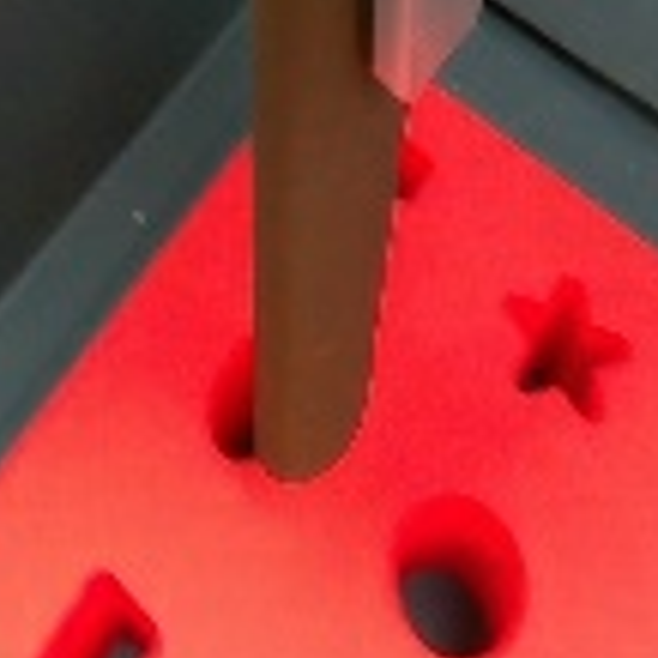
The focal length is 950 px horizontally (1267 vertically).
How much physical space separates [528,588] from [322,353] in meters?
0.103

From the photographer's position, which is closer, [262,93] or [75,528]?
[262,93]

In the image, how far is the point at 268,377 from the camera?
0.679ft

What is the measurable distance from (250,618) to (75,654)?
0.176 ft

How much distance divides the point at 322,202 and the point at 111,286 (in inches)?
8.30

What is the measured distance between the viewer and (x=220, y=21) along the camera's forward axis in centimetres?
40.2

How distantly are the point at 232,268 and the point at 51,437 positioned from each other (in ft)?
0.222

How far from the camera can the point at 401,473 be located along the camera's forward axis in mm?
279

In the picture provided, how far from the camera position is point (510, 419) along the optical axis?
0.287m

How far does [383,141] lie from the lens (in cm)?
15.5

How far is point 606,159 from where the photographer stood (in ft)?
1.267

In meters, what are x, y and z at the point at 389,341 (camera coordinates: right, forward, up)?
(0.018, 0.294, -0.002)

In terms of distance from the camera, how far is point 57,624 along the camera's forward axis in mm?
260

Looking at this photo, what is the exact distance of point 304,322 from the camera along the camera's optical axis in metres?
0.187

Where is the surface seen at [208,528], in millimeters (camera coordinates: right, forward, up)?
(-34, 271, -41)

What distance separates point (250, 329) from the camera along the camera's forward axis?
0.968 ft

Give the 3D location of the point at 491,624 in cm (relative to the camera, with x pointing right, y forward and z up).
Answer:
(4.9, 29.5, -6.6)

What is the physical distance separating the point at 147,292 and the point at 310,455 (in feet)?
0.280
